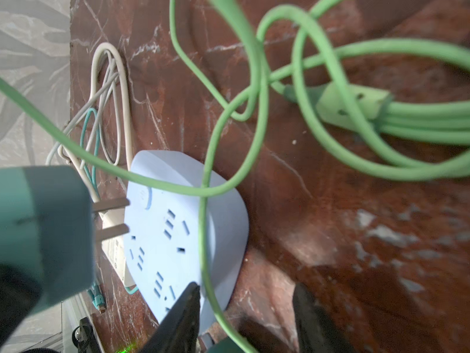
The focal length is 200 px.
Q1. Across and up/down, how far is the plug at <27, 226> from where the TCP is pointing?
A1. left: 0.058 meters, up: 0.053 meters

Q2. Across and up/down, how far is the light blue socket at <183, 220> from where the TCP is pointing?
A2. left: 0.031 meters, up: 0.022 meters

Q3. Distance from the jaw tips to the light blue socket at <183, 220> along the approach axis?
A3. approx. 0.023 meters

